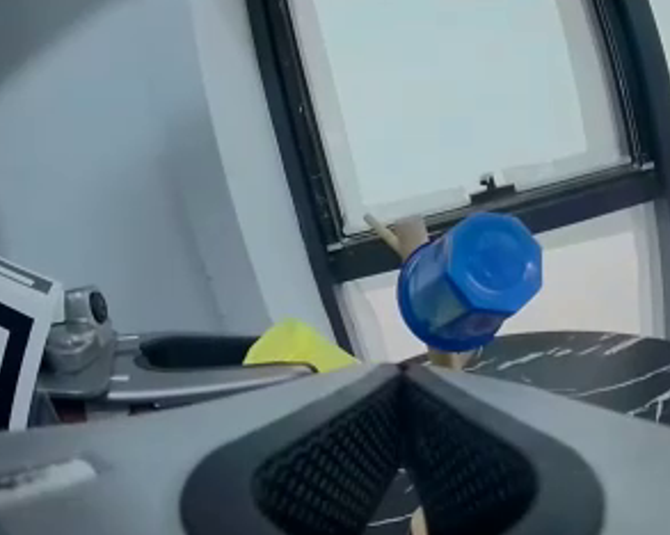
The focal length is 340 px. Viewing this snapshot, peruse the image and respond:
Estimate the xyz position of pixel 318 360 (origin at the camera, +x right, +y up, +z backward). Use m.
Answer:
(-0.010, -0.054, -0.207)

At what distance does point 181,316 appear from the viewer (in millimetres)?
637

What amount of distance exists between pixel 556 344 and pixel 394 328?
0.463 metres

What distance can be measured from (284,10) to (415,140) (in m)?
0.462

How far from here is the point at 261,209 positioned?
2.097 ft

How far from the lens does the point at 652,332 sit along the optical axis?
2.593 ft

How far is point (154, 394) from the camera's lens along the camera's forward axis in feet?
0.502

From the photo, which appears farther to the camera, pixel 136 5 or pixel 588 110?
pixel 588 110

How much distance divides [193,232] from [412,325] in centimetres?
48.0

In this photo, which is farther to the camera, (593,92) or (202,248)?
(593,92)

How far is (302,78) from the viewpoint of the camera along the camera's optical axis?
0.751 metres

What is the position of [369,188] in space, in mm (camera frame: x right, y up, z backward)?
(85, 200, -863)

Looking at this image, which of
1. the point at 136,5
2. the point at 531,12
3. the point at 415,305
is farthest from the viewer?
the point at 531,12

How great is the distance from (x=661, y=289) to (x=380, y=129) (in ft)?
2.976

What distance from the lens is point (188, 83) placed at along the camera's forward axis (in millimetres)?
501

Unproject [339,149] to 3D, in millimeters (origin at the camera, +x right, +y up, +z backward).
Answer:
(6, 296, -843)

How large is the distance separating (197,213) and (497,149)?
0.691 meters

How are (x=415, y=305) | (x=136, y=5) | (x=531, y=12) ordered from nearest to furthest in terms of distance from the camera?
(x=415, y=305)
(x=136, y=5)
(x=531, y=12)

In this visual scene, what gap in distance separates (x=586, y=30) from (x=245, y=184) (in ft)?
2.993

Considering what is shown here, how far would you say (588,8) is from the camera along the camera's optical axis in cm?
55.7

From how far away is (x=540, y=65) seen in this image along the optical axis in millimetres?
660

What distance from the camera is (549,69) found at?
2.158ft

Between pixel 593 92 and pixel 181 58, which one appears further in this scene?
pixel 593 92
